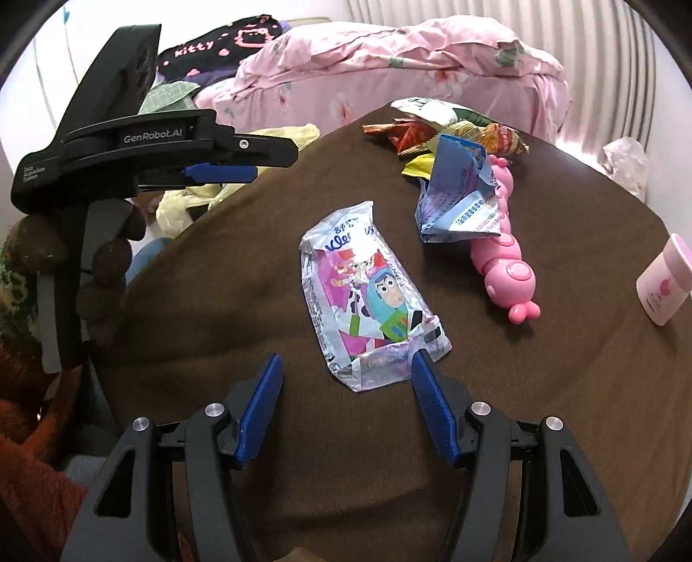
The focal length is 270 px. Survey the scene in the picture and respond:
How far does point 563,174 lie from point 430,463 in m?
0.354

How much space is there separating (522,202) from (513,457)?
21.7cm

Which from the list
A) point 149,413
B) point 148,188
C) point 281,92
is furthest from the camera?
point 281,92

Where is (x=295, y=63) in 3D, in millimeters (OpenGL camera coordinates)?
(-146, 649, -549)

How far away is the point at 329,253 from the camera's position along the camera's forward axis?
0.156 m

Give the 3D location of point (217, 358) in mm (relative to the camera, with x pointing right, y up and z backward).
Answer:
(-72, -38, -133)

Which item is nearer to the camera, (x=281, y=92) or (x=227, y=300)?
(x=227, y=300)

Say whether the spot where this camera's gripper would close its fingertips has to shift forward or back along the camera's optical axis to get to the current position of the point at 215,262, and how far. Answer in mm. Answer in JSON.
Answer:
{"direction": "forward", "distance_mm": 49}

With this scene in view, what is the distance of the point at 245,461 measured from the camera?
0.061 metres

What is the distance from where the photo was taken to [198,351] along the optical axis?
13.6 cm

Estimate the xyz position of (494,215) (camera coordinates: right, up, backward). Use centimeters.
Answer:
(8.4, 4.3, -13.2)

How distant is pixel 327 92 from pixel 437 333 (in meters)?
0.755

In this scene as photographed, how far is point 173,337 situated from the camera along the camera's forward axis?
0.143 m

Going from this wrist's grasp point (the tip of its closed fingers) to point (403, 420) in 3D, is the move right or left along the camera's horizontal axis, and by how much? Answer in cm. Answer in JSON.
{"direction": "right", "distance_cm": 2.4}

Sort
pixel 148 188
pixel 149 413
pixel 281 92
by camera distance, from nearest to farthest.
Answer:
pixel 149 413 < pixel 148 188 < pixel 281 92

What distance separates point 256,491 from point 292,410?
0.149ft

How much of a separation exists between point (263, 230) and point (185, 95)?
5.396ft

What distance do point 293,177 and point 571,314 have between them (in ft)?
0.834

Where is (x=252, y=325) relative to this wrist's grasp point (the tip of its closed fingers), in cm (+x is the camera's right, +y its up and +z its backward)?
(-5.5, 1.7, -1.5)

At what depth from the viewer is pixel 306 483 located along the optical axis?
95 mm

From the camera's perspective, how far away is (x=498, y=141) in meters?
0.181

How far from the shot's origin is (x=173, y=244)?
20.0 cm

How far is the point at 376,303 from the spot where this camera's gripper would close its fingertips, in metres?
0.034

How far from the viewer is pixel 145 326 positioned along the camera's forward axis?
5.92 inches

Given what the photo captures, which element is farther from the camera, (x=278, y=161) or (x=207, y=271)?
(x=207, y=271)

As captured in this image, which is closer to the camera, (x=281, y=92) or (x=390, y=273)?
(x=390, y=273)

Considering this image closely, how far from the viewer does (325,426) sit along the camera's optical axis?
0.110 metres
